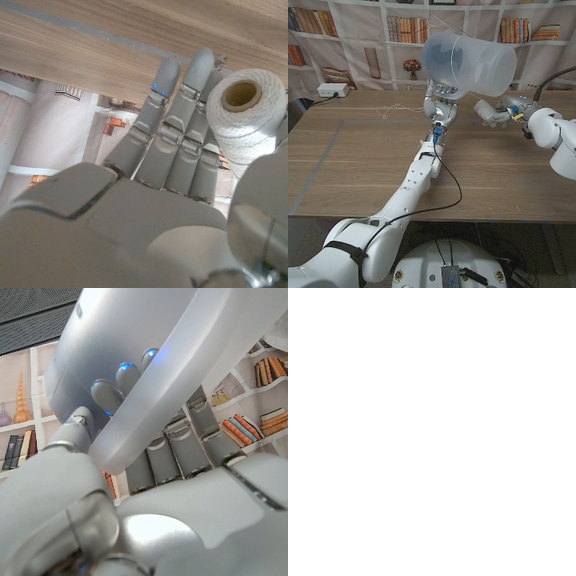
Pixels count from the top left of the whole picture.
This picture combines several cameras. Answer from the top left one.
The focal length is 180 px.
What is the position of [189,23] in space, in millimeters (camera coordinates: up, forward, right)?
(162, 256, 67)

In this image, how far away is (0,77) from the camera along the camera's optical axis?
0.615 meters

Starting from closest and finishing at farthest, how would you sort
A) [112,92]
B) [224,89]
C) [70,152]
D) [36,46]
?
[224,89] < [36,46] < [112,92] < [70,152]

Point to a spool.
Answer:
(246,112)

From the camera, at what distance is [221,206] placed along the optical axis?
1.788 feet

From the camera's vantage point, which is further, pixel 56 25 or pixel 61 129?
pixel 61 129

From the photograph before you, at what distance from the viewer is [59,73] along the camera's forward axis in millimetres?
525

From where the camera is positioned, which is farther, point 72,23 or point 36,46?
point 36,46

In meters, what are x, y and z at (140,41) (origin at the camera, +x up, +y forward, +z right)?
(0.163, 0.322, -0.003)

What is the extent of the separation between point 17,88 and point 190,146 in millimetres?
652

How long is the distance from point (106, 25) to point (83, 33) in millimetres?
58

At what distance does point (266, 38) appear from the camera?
0.233m

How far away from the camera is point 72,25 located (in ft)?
1.113

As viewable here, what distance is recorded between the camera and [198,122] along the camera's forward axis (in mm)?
116

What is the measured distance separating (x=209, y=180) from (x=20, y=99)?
0.653 metres

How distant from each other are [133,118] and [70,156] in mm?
211

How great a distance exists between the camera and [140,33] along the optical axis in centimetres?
30.6

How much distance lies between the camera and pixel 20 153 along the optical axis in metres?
0.581
